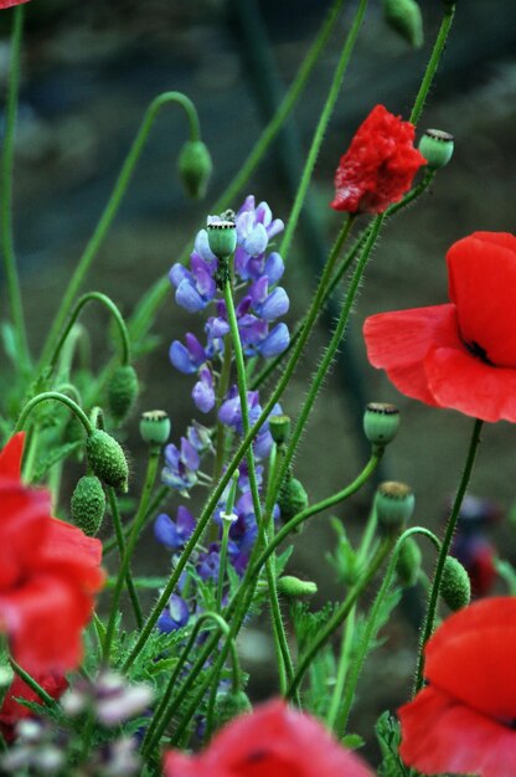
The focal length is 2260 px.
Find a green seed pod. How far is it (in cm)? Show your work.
Location: (88, 504)
Endpoints: (88, 476), (88, 536)
Apparent span = 536 − 476 = 60 px
Physical span ≈ 1.9 cm
Distance from the camera = focal length × physical span ÷ apparent span = 2260 × 1.9 ÷ 60 = 71.6 cm
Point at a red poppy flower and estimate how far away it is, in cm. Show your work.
Location: (377, 164)
Endpoints: (351, 212), (400, 117)
Apparent span = √((400 − 351)² + (212 − 117)²) = 107 px
Physical span ≈ 3.1 cm
Distance from the camera = focal length × physical span ÷ apparent span = 2260 × 3.1 ÷ 107 = 65.5 cm
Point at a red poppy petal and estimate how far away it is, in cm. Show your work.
Location: (409, 345)
Endpoints: (390, 377), (434, 305)
Apparent span = √((434 − 390)² + (377 − 305)²) = 84 px
Physical span ≈ 2.6 cm
Distance from the camera = focal length × physical span ÷ apparent span = 2260 × 2.6 ÷ 84 = 70.0 cm
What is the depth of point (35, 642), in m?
0.529
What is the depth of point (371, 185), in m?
0.648
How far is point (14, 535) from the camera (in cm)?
54.7
